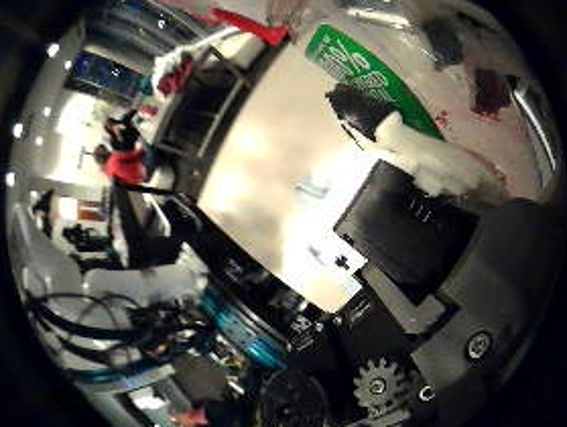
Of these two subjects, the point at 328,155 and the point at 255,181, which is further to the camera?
the point at 255,181

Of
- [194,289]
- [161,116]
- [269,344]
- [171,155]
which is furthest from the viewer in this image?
[171,155]

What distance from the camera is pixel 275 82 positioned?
15.83 inches

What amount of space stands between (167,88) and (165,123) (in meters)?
0.304

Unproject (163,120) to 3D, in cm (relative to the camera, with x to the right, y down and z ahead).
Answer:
(-91.6, -68.4, 85.3)

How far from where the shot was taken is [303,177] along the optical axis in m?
0.346

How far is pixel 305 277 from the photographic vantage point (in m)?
0.343

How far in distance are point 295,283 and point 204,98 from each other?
7.724ft

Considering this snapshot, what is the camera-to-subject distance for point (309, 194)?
0.345m

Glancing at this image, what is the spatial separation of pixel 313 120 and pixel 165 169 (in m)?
1.944

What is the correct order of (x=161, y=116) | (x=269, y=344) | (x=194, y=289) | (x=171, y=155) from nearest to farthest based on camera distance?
(x=269, y=344) < (x=194, y=289) < (x=161, y=116) < (x=171, y=155)

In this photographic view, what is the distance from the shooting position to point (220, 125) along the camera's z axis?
4.665 ft

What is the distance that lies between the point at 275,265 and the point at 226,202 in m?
0.236

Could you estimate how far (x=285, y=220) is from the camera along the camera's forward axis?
1.213ft

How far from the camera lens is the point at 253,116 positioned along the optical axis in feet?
1.411

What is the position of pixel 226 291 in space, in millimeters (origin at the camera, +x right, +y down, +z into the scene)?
(-150, 208, 371)

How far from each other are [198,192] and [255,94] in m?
1.319

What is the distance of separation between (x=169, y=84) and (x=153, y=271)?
1.329 m

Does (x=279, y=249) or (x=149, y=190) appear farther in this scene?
(x=149, y=190)

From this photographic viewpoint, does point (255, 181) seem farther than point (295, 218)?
Yes

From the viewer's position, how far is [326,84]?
0.333 m

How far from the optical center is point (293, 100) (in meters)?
0.373

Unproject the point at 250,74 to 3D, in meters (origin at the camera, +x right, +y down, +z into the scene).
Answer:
(-0.380, -1.566, 1.317)
